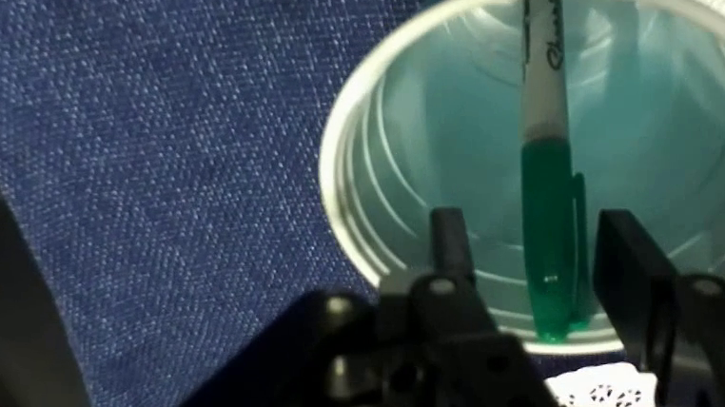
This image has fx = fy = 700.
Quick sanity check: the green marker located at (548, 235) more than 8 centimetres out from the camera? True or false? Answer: true
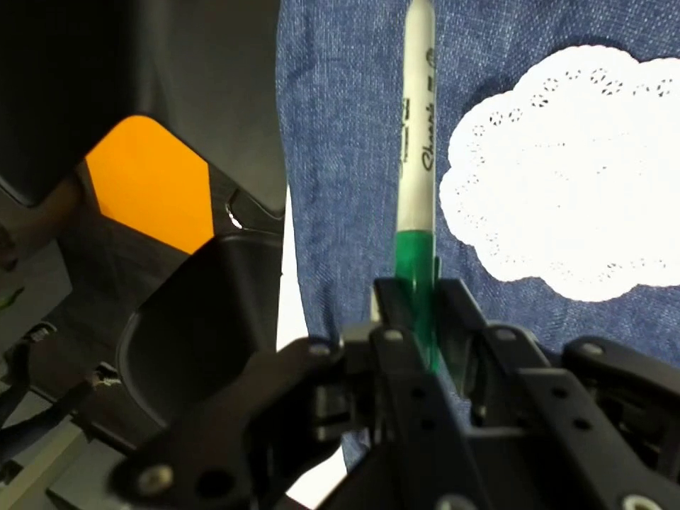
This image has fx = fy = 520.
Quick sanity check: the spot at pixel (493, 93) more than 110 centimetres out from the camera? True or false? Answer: false
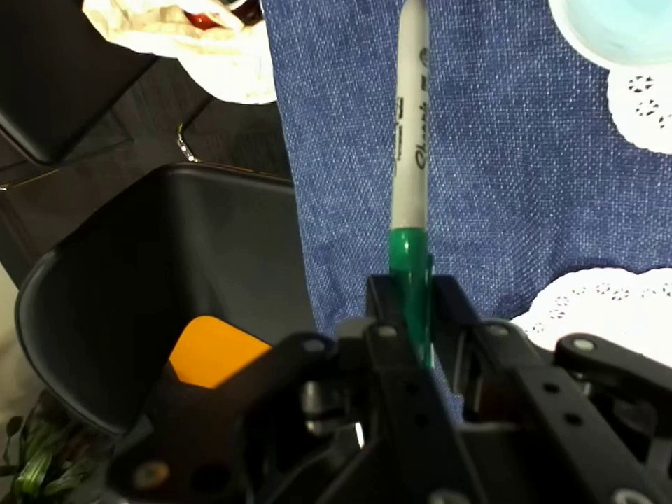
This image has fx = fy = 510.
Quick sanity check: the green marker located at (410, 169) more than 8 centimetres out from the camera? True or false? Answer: true
